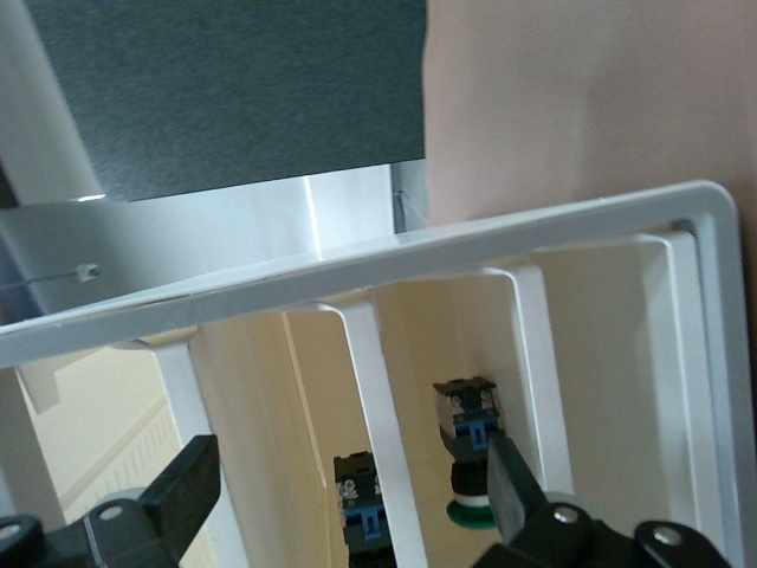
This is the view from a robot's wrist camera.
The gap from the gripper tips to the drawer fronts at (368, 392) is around 25 millimetres.
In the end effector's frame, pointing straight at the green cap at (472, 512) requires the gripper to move down.
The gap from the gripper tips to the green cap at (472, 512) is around 125 millimetres.
